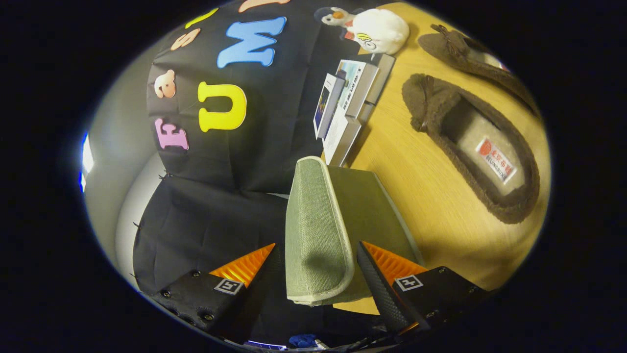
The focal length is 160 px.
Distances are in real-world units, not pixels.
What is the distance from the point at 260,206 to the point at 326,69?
3.244ft

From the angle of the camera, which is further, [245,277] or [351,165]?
[351,165]

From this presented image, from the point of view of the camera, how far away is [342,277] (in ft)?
0.388

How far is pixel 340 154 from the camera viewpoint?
41.7cm

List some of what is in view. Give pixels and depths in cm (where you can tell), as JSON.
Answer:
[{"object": "black cloth wall", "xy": [220, 216], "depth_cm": 85.9}, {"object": "white plush duck", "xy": [377, 30]}, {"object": "wooden table", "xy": [407, 166], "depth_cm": 25.0}]

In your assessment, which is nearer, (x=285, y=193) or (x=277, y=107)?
(x=277, y=107)

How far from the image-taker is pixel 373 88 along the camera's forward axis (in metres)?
0.294

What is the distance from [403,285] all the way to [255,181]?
1128mm

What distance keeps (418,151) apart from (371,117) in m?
0.193

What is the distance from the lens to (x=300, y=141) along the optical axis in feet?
2.778

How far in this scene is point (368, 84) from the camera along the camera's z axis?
28.3 cm

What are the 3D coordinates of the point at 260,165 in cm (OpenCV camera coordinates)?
(-36.3, -12.1, 96.9)

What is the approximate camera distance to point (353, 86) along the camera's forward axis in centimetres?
30.6

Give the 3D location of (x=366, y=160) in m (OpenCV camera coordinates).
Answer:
(0.121, -0.063, 0.387)

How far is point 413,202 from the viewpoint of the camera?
0.753ft

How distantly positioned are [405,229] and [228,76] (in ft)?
3.047

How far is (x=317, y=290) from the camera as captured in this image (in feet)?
0.371

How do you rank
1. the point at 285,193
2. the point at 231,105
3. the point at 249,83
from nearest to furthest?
the point at 249,83 → the point at 231,105 → the point at 285,193
